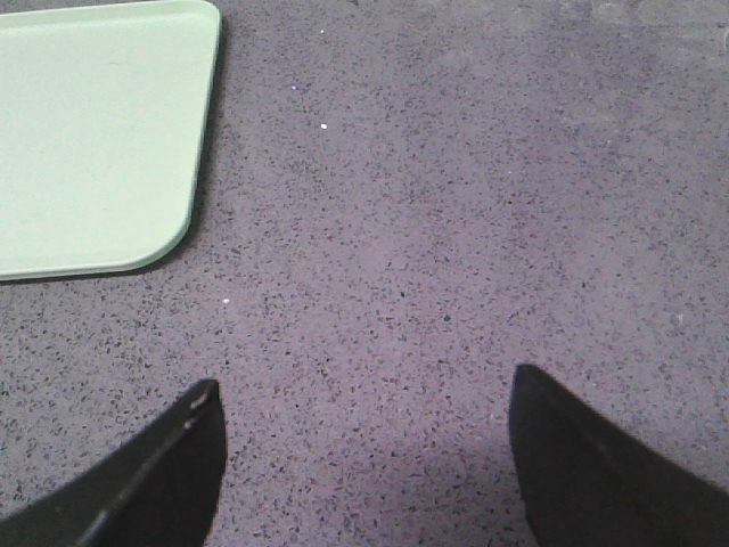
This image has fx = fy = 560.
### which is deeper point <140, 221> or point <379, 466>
point <140, 221>

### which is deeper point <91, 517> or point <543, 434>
point <543, 434>

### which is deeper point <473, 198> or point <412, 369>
point <473, 198>

